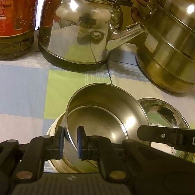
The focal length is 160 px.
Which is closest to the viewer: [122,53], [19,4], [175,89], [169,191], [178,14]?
[169,191]

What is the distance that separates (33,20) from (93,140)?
0.369m

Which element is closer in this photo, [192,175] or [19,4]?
[192,175]

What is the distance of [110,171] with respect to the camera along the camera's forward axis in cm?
6.7

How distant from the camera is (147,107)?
38.3 centimetres

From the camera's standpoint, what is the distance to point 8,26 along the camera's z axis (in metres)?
0.298

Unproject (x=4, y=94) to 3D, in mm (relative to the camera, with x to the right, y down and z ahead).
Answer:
(-207, -5, 312)

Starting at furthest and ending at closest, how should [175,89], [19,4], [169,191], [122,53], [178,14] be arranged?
[122,53] → [175,89] → [178,14] → [19,4] → [169,191]

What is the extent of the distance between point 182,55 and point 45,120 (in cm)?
38.0

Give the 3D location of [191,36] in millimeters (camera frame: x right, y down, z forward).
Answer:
(252, -150, 338)

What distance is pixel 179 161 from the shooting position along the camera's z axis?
0.227 ft

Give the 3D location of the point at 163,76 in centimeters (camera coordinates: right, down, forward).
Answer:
(20.0, -6.1, 44.8)

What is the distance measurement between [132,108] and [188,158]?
0.800 ft

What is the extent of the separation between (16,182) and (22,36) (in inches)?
15.09

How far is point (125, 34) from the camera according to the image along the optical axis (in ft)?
1.126

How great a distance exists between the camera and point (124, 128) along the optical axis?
8.61 inches

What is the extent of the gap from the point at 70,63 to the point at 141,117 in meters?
0.262

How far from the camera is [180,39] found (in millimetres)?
359

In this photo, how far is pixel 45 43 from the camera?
38.0cm

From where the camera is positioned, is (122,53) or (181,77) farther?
(122,53)

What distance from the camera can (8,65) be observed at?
14.40 inches

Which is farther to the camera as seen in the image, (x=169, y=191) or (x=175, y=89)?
(x=175, y=89)

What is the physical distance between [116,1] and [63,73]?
23.0 centimetres
